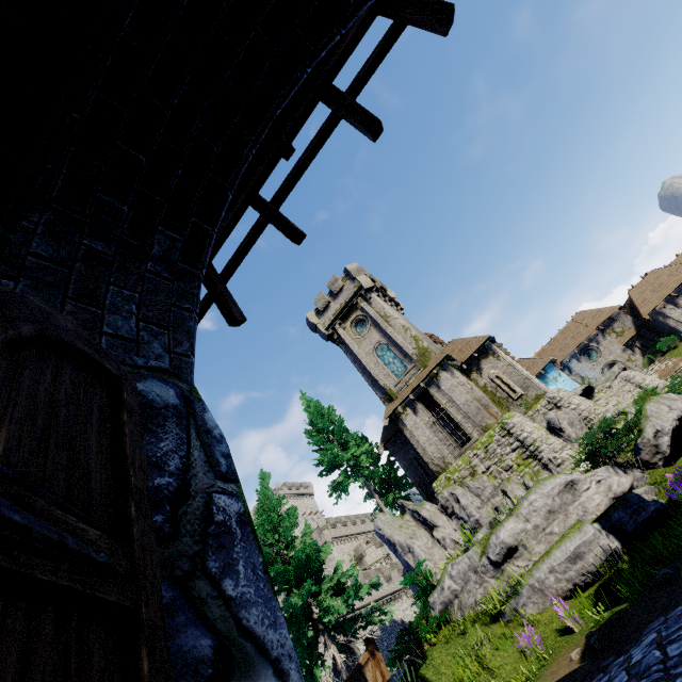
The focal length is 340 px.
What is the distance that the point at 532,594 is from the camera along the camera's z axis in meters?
8.87

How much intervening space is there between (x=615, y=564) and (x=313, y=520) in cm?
7525

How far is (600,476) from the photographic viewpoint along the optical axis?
1058cm

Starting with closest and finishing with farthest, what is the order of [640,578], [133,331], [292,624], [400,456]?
1. [133,331]
2. [640,578]
3. [292,624]
4. [400,456]

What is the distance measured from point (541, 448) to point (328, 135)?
20377 millimetres

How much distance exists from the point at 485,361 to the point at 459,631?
19.8m

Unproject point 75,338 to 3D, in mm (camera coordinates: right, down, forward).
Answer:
(-835, -8, 1070)

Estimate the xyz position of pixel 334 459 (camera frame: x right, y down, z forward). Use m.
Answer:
(-0.54, 9.18, 26.34)

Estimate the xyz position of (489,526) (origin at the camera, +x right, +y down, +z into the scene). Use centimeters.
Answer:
(507, 635, 1164)

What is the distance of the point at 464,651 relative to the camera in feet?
28.0

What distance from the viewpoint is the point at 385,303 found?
3200 cm

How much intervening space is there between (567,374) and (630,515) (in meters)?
33.8

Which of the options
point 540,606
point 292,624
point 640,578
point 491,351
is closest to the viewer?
point 640,578

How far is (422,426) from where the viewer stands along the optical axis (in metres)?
24.6

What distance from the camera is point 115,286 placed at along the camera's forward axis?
6.13 feet

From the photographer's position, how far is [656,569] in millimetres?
7418

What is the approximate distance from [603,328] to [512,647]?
3858cm

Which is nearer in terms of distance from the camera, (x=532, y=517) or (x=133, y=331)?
(x=133, y=331)

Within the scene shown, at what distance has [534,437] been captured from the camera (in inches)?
757

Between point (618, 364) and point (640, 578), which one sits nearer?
point (640, 578)

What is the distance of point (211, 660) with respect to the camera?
953mm

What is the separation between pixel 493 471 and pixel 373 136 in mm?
21573

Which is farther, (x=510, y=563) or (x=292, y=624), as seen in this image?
(x=292, y=624)
